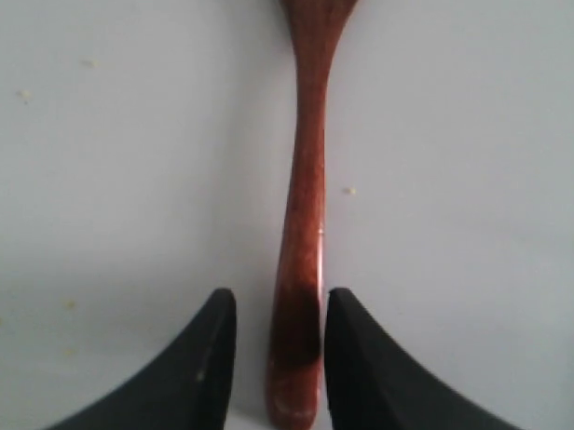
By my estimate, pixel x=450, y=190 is 14.6 centimetres from the camera.
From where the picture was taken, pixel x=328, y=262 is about 14.3 centimetres away.
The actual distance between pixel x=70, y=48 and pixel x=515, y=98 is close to 14.6 centimetres.
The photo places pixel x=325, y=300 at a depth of 14.1 centimetres.
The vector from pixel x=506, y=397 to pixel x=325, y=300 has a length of 6.0 centimetres.
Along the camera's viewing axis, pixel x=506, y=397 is 14.0 centimetres out.
